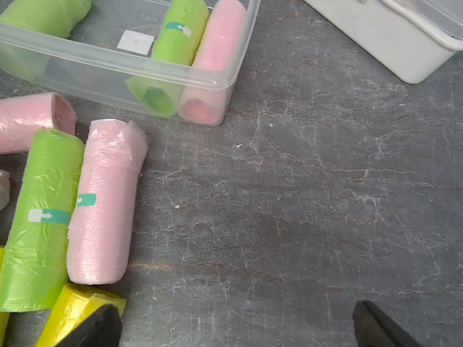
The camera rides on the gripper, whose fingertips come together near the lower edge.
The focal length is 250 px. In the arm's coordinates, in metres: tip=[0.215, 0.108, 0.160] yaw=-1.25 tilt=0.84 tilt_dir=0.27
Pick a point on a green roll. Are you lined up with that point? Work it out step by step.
Green roll: at (34, 275)
Going straight down, the gripper lands at: (226, 302)
Gap right in the picture: about -0.154 m
Gap up in the picture: about 0.019 m
Picture right, in the arm's axes = (cos(yaw), sin(yaw)) = (cos(-1.25), sin(-1.25)) = (0.315, -0.949)
Picture up, in the arm's axes = (-sin(yaw), cos(yaw)) = (0.949, 0.315)
Move = gap right * picture right + gap up * picture up = -0.154 * (0.315, -0.949) + 0.019 * (0.949, 0.315) = (-0.030, 0.152) m
Target = tip + move = (0.215, 0.108) + (-0.030, 0.152) = (0.185, 0.260) m
Distance to move = sqrt((-0.030)^2 + 0.152^2) = 0.155 m
Lined up (within 0.02 m)? 0.155 >= 0.02, so no
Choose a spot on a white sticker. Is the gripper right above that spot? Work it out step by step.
White sticker: at (135, 42)
Going straight down, the gripper lands at: (226, 302)
Gap right in the picture: about -0.125 m
Gap up in the picture: about 0.291 m
Picture right, in the arm's axes = (cos(yaw), sin(yaw)) = (cos(-1.25), sin(-1.25)) = (0.315, -0.949)
Picture up, in the arm's axes = (-sin(yaw), cos(yaw)) = (0.949, 0.315)
Move = gap right * picture right + gap up * picture up = -0.125 * (0.315, -0.949) + 0.291 * (0.949, 0.315) = (0.237, 0.210) m
Target = tip + move = (0.215, 0.108) + (0.237, 0.210) = (0.452, 0.318) m
Distance to move = sqrt(0.237^2 + 0.210^2) = 0.317 m
Lined up (within 0.02 m)? 0.317 >= 0.02, so no
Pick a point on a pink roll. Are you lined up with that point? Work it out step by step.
Pink roll: at (115, 146)
Going straight down, the gripper lands at: (226, 302)
Gap right in the picture: about -0.106 m
Gap up in the picture: about 0.126 m
Picture right, in the arm's axes = (cos(yaw), sin(yaw)) = (cos(-1.25), sin(-1.25)) = (0.315, -0.949)
Picture up, in the arm's axes = (-sin(yaw), cos(yaw)) = (0.949, 0.315)
Move = gap right * picture right + gap up * picture up = -0.106 * (0.315, -0.949) + 0.126 * (0.949, 0.315) = (0.086, 0.140) m
Target = tip + move = (0.215, 0.108) + (0.086, 0.140) = (0.301, 0.248) m
Distance to move = sqrt(0.086^2 + 0.140^2) = 0.164 m
Lined up (within 0.02 m)? 0.164 >= 0.02, so no
